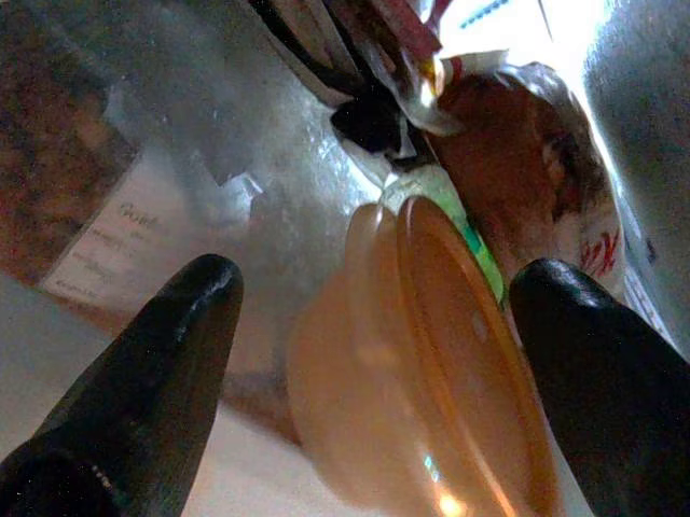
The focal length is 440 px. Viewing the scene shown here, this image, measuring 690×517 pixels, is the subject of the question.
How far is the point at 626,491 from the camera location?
6.5 cm

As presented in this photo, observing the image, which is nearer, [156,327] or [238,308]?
[156,327]

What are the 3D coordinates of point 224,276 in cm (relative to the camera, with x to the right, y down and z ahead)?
(-2.5, 0.4, 9.1)

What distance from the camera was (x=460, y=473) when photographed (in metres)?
0.108

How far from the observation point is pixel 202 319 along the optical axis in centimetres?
7.6

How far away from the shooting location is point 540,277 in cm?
8.9

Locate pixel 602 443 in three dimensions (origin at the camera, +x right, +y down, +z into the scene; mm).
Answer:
(40, 29, 69)

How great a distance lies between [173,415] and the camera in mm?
63

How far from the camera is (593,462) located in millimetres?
71

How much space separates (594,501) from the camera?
2.80 inches

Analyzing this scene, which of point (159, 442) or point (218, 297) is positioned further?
point (218, 297)

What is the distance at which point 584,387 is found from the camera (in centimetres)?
7.3

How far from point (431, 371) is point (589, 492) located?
0.044 metres

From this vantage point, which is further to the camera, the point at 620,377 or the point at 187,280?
the point at 187,280

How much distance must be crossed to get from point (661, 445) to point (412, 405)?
0.059 meters

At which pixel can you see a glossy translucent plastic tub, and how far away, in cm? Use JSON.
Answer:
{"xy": [431, 377], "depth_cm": 11.1}
